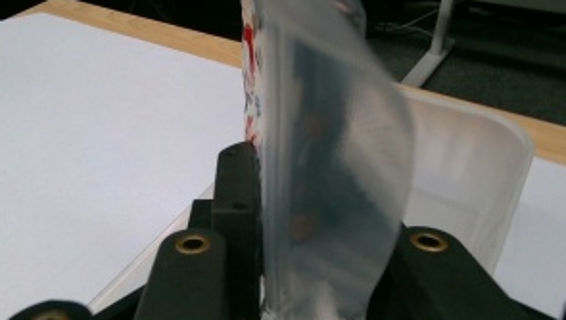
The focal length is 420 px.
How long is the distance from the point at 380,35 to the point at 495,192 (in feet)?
5.597

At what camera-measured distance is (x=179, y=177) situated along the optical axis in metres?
0.323

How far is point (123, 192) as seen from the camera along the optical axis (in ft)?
1.021

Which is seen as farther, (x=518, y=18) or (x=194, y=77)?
(x=518, y=18)

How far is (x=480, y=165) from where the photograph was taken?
0.729 feet

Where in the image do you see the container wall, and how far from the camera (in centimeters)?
(472, 171), 22.6 centimeters

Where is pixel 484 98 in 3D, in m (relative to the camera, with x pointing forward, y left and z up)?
(1.459, -0.676, 0.209)

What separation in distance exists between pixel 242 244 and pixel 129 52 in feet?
1.466

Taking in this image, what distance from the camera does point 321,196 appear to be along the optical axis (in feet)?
0.218

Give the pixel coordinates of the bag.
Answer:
(323, 177)

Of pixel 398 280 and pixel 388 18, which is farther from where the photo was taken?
pixel 388 18

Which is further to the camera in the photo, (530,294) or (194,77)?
(194,77)

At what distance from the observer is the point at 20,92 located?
0.415 meters

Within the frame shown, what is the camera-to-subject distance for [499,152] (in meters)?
0.213

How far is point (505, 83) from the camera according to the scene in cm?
152.1

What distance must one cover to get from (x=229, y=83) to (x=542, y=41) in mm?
1735

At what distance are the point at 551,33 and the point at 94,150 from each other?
6.381 ft

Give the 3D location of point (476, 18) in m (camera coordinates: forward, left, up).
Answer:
(1.850, -0.832, 0.615)

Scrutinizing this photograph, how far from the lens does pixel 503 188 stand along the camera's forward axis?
0.713 feet
